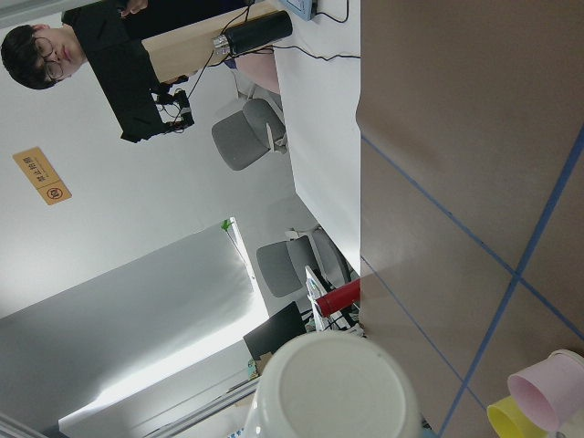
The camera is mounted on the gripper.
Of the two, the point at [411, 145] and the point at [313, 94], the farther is the point at [313, 94].
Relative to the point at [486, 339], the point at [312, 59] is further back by 42.2 centimeters.
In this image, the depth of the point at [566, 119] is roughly 42.5 centimeters.
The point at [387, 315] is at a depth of 115.5 centimeters.
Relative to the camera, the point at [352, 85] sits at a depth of 101.9 centimeters.
